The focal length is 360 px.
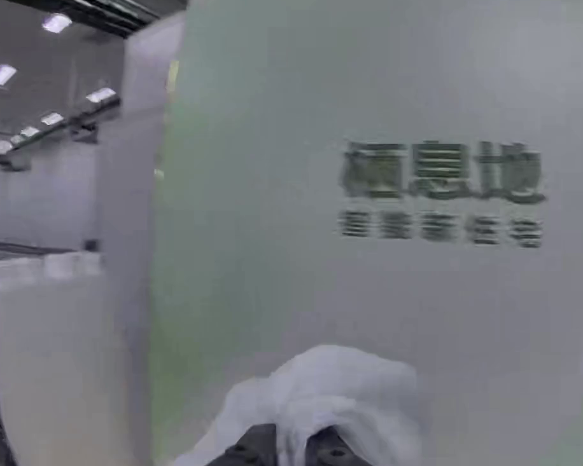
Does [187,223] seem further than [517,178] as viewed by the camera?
Yes

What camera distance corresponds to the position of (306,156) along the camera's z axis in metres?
0.610

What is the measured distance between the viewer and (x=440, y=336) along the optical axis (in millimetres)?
480

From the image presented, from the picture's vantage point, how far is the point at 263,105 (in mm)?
660

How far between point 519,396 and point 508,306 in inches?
5.24

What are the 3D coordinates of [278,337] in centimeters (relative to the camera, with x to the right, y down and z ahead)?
(-2.2, 17.7, 59.5)

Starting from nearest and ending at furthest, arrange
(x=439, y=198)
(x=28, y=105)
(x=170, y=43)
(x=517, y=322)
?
(x=517, y=322)
(x=439, y=198)
(x=170, y=43)
(x=28, y=105)

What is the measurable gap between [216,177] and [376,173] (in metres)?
0.307

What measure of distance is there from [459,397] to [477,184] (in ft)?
1.026

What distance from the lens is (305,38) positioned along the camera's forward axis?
636 millimetres

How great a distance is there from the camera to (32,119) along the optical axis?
4.966 m

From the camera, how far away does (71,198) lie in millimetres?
5326

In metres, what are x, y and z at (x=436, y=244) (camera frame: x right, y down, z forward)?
(0.210, 0.014, 0.500)

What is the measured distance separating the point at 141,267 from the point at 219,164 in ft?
0.996

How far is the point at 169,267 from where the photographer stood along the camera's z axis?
2.359 ft

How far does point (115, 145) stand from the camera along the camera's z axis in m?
1.014

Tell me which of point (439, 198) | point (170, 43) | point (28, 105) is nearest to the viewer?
point (439, 198)

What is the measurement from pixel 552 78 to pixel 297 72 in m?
0.440

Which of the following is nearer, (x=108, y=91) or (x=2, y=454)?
(x=2, y=454)

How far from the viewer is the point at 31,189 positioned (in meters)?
5.103

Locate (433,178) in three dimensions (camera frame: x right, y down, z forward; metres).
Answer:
(0.211, -0.085, 0.513)

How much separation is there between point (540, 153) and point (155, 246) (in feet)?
2.400

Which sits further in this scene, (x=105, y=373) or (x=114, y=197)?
(x=114, y=197)
